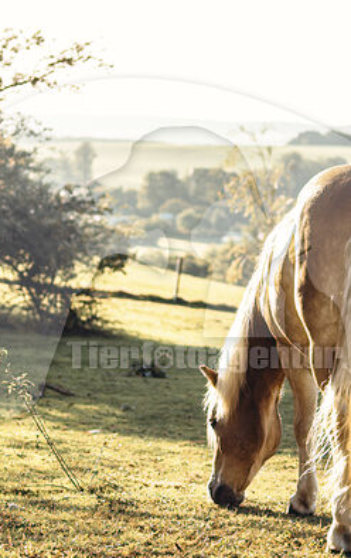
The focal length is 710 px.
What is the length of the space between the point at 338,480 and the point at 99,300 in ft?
24.0

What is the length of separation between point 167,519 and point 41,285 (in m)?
6.57

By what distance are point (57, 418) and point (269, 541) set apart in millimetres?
3644

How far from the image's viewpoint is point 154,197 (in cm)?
618

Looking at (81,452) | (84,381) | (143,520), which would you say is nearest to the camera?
(143,520)

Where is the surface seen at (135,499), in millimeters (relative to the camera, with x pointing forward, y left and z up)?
(4522, 256, -1395)

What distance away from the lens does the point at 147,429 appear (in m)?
6.81

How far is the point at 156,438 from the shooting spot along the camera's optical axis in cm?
655

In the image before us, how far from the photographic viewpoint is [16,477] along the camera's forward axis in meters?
5.00

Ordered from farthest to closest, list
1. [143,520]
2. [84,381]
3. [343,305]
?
[84,381] > [143,520] > [343,305]

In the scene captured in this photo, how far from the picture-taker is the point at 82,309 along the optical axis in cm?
1057

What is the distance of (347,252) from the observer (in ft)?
11.5

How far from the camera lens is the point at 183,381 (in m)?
9.25

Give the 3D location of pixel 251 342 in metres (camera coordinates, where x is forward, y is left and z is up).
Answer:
(4.26, -0.45, -0.38)

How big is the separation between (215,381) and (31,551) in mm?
1469

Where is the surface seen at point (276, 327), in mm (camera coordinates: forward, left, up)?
(4158, -591, -285)

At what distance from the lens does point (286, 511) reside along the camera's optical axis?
14.2 feet

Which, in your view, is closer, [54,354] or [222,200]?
[222,200]

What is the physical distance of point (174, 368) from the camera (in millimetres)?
10050

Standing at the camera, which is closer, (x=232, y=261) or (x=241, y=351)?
(x=241, y=351)

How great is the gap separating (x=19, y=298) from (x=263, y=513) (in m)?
6.60

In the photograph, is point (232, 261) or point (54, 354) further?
point (54, 354)

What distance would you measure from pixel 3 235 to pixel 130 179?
477 centimetres
